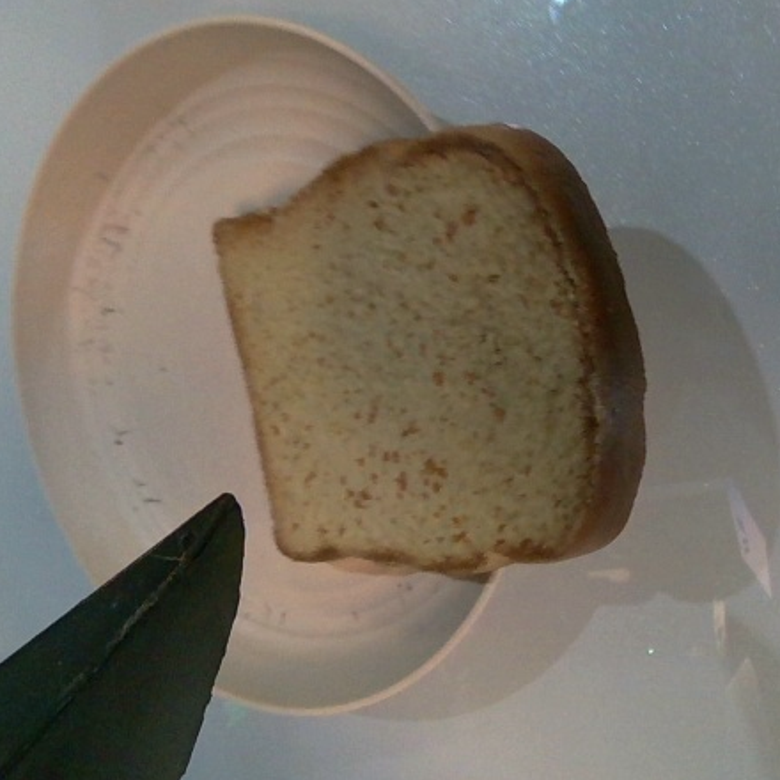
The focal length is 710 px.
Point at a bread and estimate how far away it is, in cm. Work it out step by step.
Pixel: (436, 341)
Endpoints: (394, 141), (484, 570)
Size in pixels = sqrt((484 - 394)^2 + (570 - 141)^2) = 438 px
Real size ≈ 10.3 cm
Depth = focal length * real size / size in pixels = 710 * 10.3 / 438 = 16.7 cm
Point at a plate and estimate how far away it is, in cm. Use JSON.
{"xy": [213, 119], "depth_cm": 24.5}
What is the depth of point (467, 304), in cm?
15.9
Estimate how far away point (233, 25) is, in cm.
21.2
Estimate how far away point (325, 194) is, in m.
0.188
